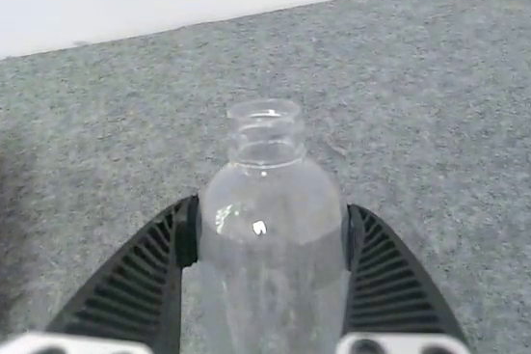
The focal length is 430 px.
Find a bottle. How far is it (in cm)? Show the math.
Position in the image: (272, 237)
Edges: (199, 227), (345, 227)
Size in pixels = 345 - 199 = 146 px
Actual size ≈ 4.1 cm
Depth = focal length · actual size / size in pixels = 430 · 4.1 / 146 = 12.1 cm
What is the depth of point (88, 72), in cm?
41.7
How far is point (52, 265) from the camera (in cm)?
27.9
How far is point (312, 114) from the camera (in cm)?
36.2
